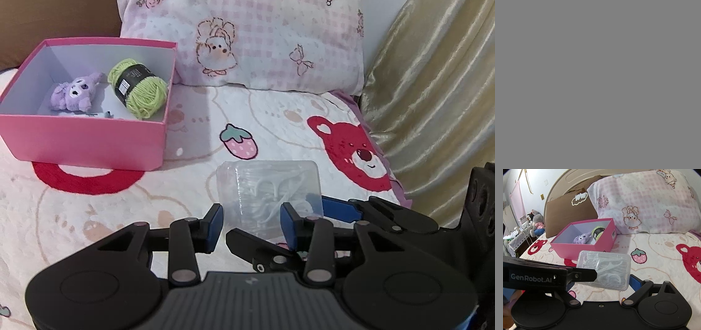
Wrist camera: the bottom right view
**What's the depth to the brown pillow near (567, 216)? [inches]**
About 25.3 in from the camera.

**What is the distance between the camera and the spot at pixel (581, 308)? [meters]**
The depth is 0.051 m.

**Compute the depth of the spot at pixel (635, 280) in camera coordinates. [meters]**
0.105 m.

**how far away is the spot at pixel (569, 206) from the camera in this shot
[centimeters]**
The spot at pixel (569, 206) sits about 61.6 cm away.

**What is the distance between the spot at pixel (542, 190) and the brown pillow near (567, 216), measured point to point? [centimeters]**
That's roughly 79.2 cm.

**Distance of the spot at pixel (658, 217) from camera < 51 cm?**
yes

